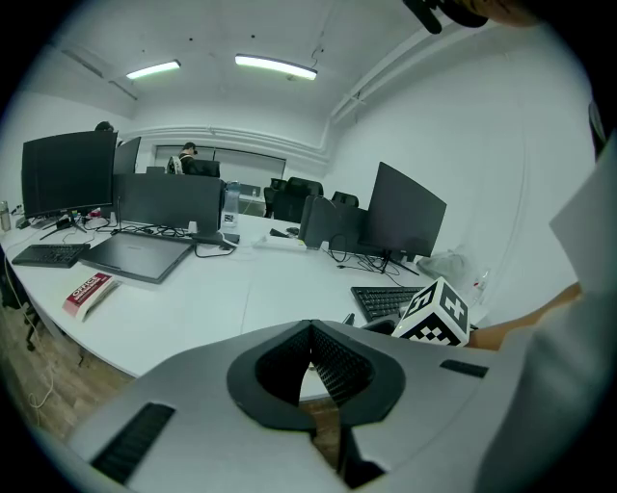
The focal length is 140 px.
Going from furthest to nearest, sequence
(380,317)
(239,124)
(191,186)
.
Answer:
(239,124) > (191,186) > (380,317)

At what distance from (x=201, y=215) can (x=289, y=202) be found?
833mm

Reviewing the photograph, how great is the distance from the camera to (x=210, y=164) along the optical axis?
1.01 meters

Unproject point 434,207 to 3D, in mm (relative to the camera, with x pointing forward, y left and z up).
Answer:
(648, -714, 231)

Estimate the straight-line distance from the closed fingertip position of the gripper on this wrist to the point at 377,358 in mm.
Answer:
60

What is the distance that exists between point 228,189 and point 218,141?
314.7 centimetres

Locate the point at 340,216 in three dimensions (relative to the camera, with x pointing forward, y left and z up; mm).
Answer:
(656, -154, 151)

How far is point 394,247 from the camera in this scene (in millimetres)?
666

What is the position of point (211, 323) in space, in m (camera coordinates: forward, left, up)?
(0.223, 0.178, -0.139)

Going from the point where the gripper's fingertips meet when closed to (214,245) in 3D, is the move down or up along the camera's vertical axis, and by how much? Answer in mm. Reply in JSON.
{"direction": "up", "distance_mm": 67}

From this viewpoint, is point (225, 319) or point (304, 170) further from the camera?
point (304, 170)

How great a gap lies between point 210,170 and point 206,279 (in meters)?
1.19

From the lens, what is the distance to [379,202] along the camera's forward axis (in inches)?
21.84

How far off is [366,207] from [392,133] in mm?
1040

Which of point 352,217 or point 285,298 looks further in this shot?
point 352,217

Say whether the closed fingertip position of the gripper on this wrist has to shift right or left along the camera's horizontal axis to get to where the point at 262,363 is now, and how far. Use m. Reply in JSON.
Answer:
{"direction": "left", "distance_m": 0.030}

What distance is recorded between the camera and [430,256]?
76.4 cm

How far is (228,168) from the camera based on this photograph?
9.686ft

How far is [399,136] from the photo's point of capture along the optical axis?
4.216 feet

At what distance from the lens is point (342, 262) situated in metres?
0.65

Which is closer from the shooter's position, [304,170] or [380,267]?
[380,267]

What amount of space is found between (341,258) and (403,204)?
1.282 ft

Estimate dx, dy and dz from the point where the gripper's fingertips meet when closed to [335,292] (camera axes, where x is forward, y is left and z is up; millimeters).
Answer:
(310, -74, -78)

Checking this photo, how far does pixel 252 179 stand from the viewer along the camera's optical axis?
3.16 meters

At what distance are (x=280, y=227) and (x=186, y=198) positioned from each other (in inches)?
23.45

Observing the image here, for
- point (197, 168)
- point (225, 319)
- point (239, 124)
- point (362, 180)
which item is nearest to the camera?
point (225, 319)

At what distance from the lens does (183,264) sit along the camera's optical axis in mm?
348
